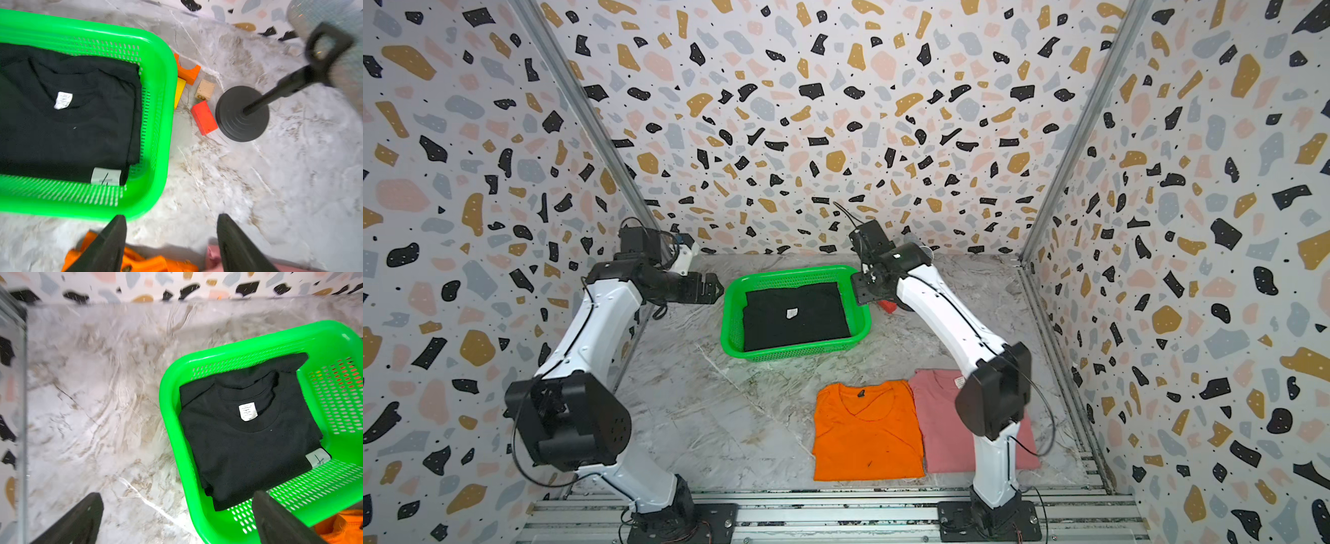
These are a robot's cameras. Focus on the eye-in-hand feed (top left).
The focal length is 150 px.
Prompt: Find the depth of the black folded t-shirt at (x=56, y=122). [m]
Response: 0.265 m

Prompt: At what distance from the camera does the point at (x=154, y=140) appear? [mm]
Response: 267 mm

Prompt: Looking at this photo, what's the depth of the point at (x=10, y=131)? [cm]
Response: 24.9 cm

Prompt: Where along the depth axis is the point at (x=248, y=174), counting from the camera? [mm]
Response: 327 mm

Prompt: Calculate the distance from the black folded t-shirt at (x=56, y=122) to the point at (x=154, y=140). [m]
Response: 0.182 m

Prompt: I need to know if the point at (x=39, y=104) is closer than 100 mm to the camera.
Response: no

